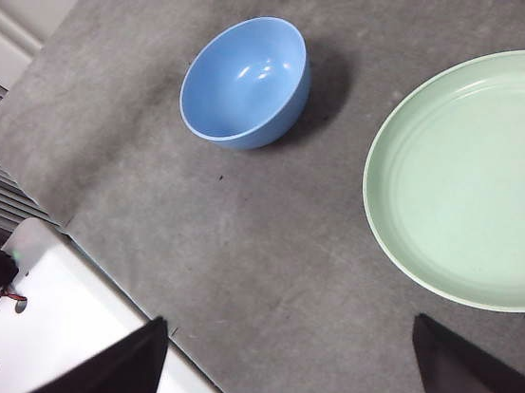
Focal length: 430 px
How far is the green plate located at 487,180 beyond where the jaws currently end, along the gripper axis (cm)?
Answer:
about 21.0cm
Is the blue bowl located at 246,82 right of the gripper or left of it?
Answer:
left
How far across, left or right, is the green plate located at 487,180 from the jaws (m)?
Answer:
right by 0.148m
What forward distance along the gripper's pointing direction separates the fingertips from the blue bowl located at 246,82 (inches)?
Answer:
about 15.1in
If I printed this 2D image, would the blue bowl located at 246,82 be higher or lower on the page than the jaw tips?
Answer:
higher
